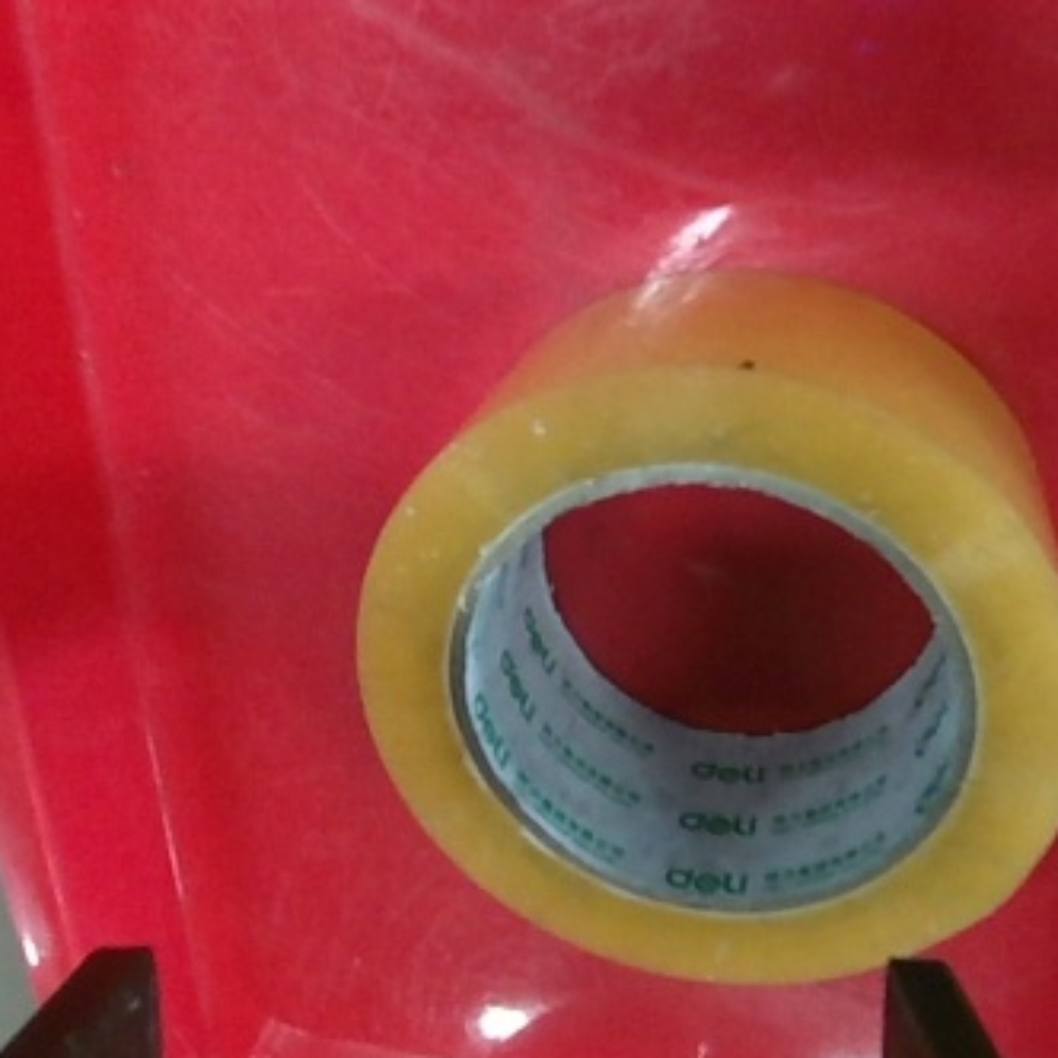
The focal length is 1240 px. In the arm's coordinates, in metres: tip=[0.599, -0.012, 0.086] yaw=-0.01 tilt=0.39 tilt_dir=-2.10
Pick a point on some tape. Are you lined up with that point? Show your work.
Tape: at (680, 849)
Going straight down, the gripper lands at: (642, 648)
Gap right in the picture: about 0.013 m
Gap up in the picture: about -0.020 m
Picture right, in the arm's axes = (cos(yaw), sin(yaw)) = (cos(-0.01), sin(-0.01)) = (1.000, -0.010)
Picture up, in the arm's axes = (-sin(yaw), cos(yaw)) = (0.010, 1.000)
Move = gap right * picture right + gap up * picture up = 0.013 * (1.000, -0.010) + (-0.020) * (0.010, 1.000) = (0.013, -0.020) m
Target = tip + move = (0.599, -0.012) + (0.013, -0.020) = (0.612, -0.032) m
Distance to move = sqrt(0.013^2 + (-0.020)^2) = 0.024 m
Lined up (within 0.02 m)? 0.024 >= 0.02, so no
